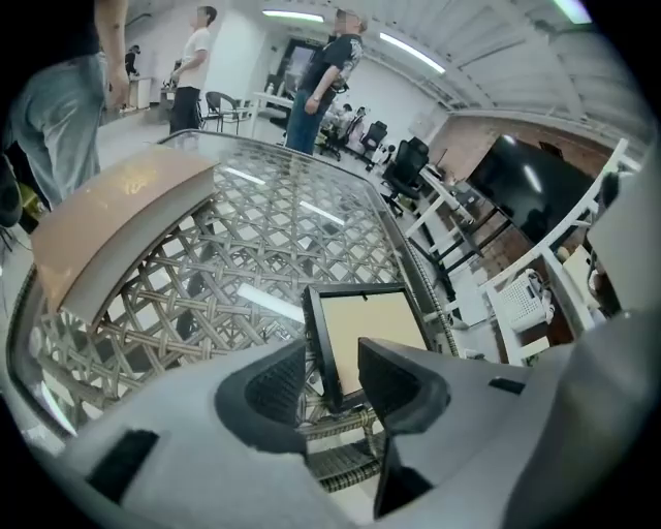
Which is at a greater distance from the camera, the point at column 312, row 225 or the point at column 196, row 265? point at column 312, row 225
For this photo, is the point at column 206, row 290 or the point at column 430, row 194 closer to the camera? point at column 206, row 290
From this vantage point, how far off is the point at column 448, row 231 in centimeters? 188.4
So is the point at column 272, row 172 further from the camera than 40cm, would you say? Nope
How far does the camera sit from the point at column 228, row 184 in centimeters? 21.5
Between the point at column 448, row 231 and the point at column 228, row 184, what's the distance in centimeters? 250.1
